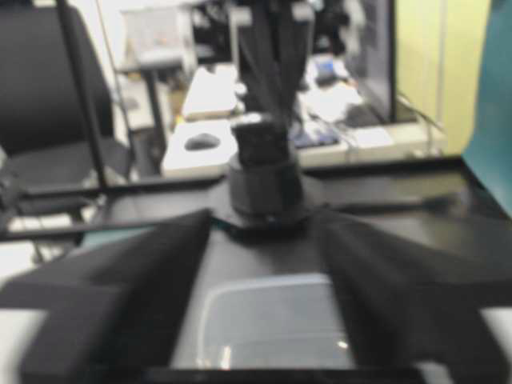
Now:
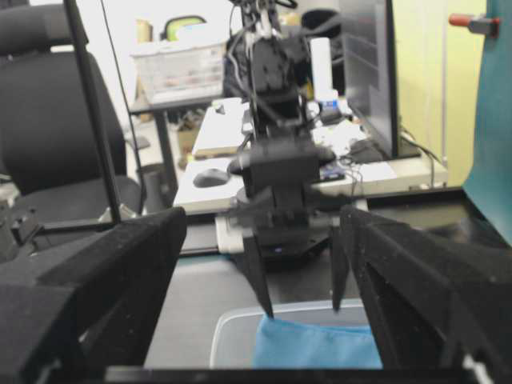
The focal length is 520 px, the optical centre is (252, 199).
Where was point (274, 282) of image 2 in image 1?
[267, 253]
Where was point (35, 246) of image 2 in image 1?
[19, 211]
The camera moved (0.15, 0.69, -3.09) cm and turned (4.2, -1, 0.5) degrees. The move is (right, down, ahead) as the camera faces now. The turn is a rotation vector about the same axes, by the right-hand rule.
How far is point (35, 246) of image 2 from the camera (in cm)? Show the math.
Match in image 1: (19, 211)
Lens distortion: small
Without the rotation = (19, 211) rotated by (-4.2, 1, -0.5) degrees = (29, 251)
Parallax in x = 29 − 35 = -6 px, too small to triangulate
Depth by eye ≈ 91.8 cm
